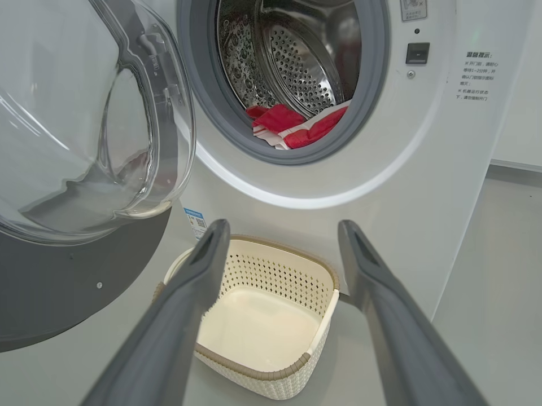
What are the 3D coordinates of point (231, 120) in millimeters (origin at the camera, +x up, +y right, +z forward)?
(138, -67, 464)

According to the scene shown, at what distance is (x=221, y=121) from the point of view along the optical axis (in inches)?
17.94

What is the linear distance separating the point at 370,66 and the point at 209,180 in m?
0.337

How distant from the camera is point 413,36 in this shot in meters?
0.266

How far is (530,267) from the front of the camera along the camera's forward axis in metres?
0.554

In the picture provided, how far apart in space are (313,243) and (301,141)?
0.175 metres

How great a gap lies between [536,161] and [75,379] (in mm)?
1150

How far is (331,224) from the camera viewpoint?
1.425 feet

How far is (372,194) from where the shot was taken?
1.205 feet

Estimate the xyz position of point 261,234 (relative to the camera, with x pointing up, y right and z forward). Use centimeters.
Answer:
(-6.2, -1.9, 54.2)

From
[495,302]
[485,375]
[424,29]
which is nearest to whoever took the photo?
[424,29]

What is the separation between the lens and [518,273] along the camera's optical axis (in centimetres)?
54.4

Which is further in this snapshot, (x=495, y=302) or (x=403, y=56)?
(x=495, y=302)

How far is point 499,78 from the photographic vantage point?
9.36 inches

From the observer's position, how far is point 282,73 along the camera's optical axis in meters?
0.698

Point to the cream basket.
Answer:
(261, 372)

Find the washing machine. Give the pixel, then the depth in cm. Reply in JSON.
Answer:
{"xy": [419, 168], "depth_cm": 31.8}

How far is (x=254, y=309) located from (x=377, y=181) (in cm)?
34.4

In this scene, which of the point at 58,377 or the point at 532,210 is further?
the point at 532,210
